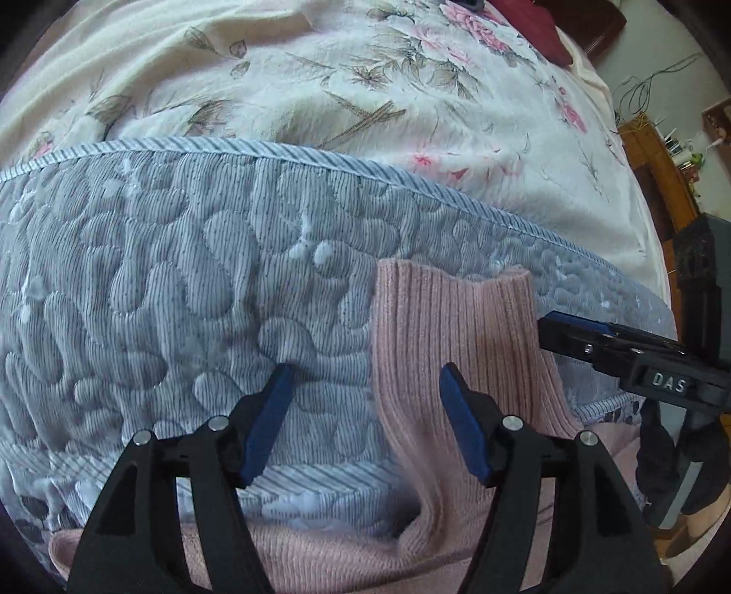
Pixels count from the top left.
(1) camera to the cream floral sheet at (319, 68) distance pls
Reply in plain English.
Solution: Estimated at 14.5 cm.
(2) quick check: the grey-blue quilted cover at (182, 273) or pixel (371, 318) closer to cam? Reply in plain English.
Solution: The grey-blue quilted cover at (182, 273) is nearer.
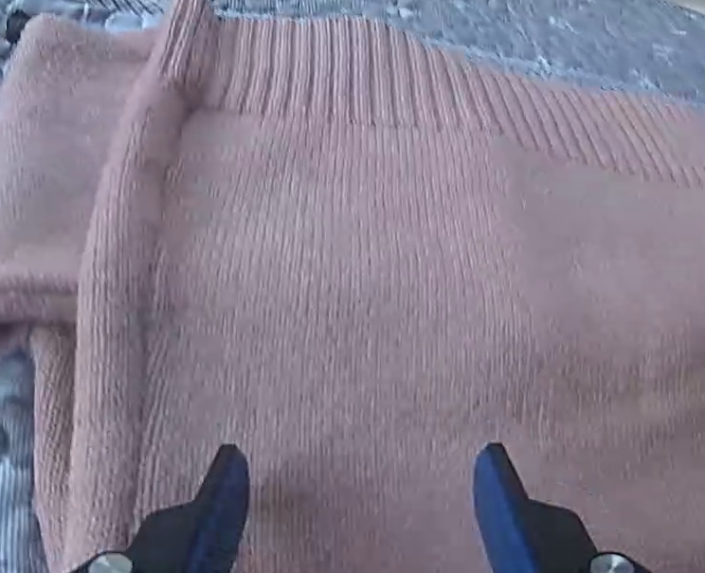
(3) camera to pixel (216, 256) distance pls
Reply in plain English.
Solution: Estimated at 17.1 cm.
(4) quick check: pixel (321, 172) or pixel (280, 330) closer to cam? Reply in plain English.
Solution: Pixel (280, 330) is nearer.
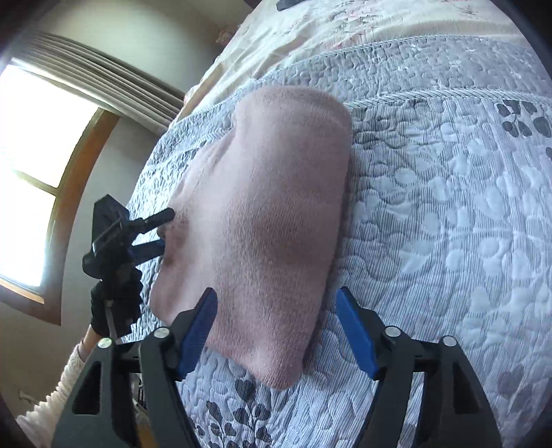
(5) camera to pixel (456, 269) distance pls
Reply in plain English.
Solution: Estimated at 10.3 cm.
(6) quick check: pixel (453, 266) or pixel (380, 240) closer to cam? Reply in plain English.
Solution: Pixel (453, 266) is nearer.
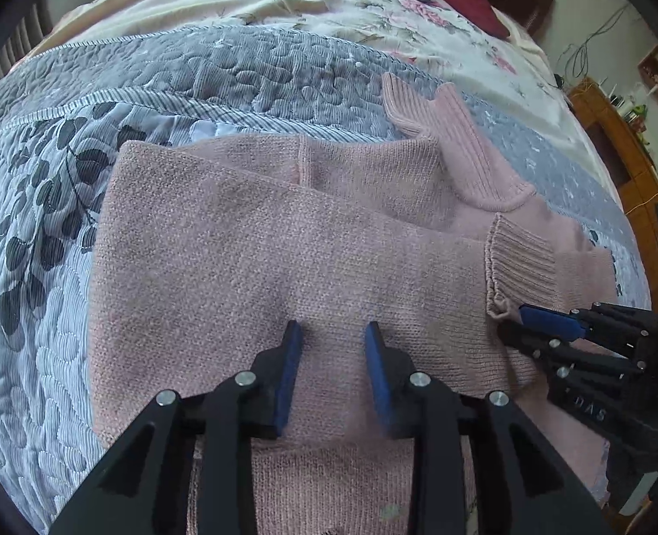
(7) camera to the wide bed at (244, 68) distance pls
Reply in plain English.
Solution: Estimated at 16.2 cm.
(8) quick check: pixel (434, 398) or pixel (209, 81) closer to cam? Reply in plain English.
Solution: Pixel (434, 398) is nearer.
